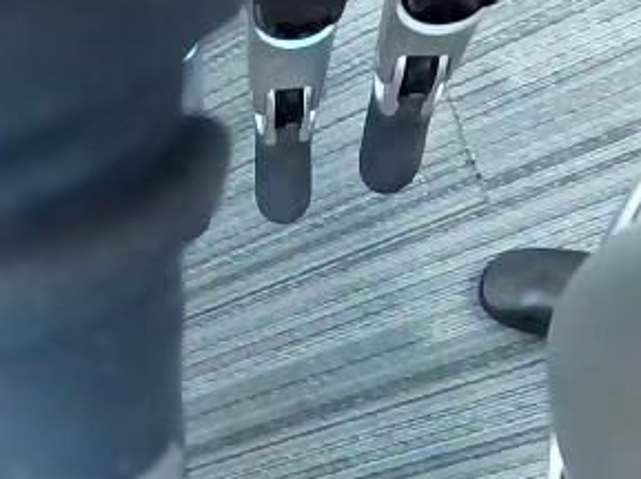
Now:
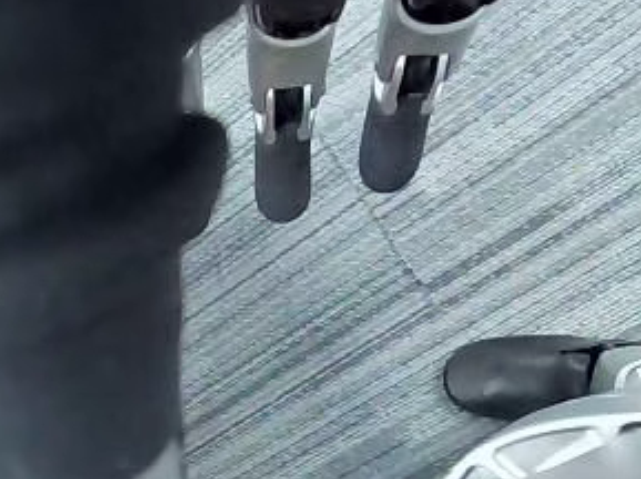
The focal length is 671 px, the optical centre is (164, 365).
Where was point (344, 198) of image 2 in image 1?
hidden
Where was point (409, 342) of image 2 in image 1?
[452, 238]
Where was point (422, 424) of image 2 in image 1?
[445, 324]
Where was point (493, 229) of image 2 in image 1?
[570, 133]
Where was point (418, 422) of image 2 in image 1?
[441, 321]
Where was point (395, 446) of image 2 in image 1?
[413, 342]
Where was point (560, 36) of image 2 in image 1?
out of view
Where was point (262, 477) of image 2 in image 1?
[268, 351]
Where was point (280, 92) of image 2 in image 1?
on the gripper
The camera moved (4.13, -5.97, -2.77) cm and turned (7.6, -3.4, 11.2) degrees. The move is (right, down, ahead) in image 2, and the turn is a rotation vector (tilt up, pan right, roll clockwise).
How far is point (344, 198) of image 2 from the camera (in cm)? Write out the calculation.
In image 1: hidden, so can't triangulate
Depth ≈ 61.5 cm
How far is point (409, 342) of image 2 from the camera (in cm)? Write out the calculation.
In image 1: (452, 238)
Lens distortion: small
Corrected for the turn = (452, 238) rotated by (-7.6, 3.4, -11.2) degrees = (471, 269)
Shift in y = 269 - 342 = -73 px
Pixels from centre = 269 - 365 = -96 px
Depth = (focal length · move down - pixels from centre · move ahead) / shift = (671 · (-5.97) - (-96) · (-2.77)) / (-73) = (-4005.87 - 265.92) / (-73) = -4271.79 / (-73) = 58.5 cm
